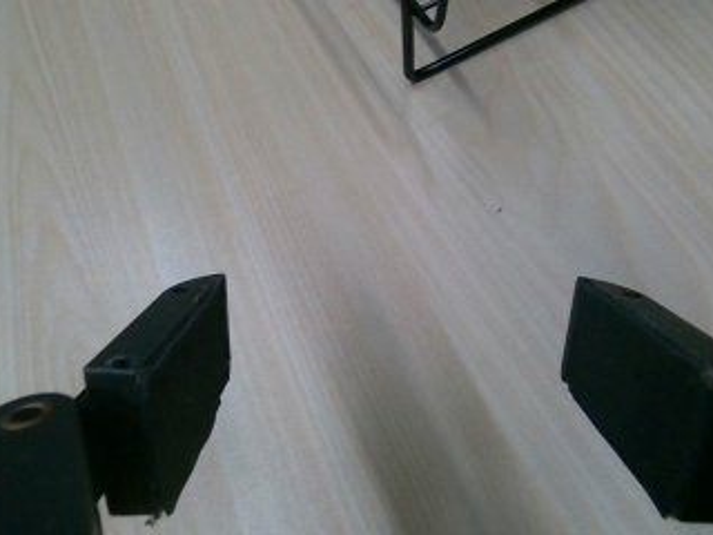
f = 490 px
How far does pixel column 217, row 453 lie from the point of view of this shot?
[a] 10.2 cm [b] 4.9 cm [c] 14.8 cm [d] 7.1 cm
[c] 14.8 cm
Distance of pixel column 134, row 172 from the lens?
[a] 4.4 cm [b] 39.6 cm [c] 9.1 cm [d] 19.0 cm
[d] 19.0 cm
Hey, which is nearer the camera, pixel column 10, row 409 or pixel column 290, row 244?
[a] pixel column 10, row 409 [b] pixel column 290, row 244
[a] pixel column 10, row 409
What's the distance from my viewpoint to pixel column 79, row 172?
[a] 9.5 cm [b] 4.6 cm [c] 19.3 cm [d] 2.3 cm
[c] 19.3 cm
